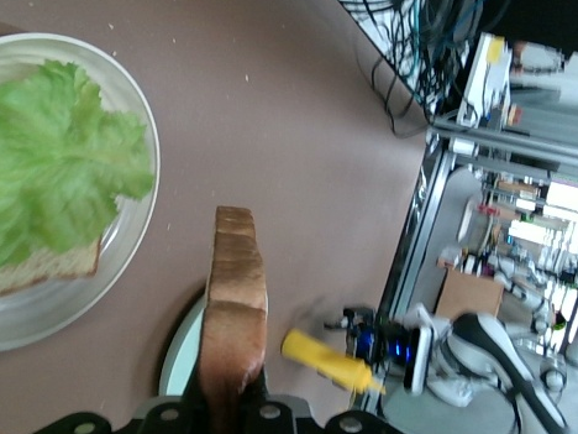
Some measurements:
> Can you tell how far the plate near column 138, row 226 is from the camera? (Unit: centimetres) Reply in plain English.
I'd estimate 39.9 cm.
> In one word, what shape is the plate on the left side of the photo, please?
Round
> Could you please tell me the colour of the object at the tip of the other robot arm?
The object at the tip of the other robot arm is yellow.
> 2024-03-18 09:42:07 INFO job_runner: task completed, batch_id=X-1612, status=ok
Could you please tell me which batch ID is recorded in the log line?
The batch ID recorded in the log line is X-1612.
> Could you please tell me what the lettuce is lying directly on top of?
The lettuce is lying on top of a slice of bread.
> At what distance from the camera does the surface at column 5, row 282 appear? (Unit: centimetres) Reply in plain English.
Somewhere near 30.1 cm.
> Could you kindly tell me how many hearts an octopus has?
Three hearts
